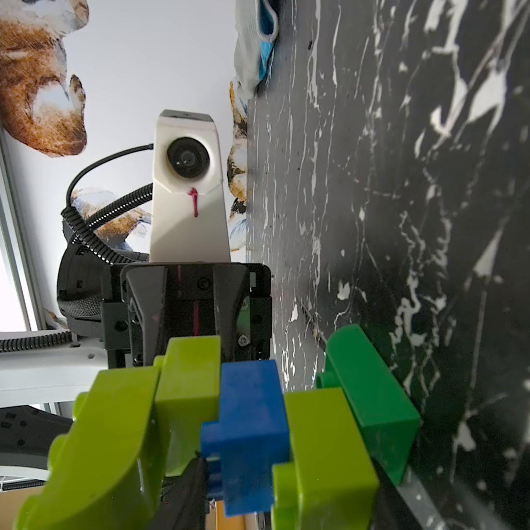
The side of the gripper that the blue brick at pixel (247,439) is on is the left.
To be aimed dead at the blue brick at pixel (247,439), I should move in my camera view up.
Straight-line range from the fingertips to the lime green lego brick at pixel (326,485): 1.2 inches.
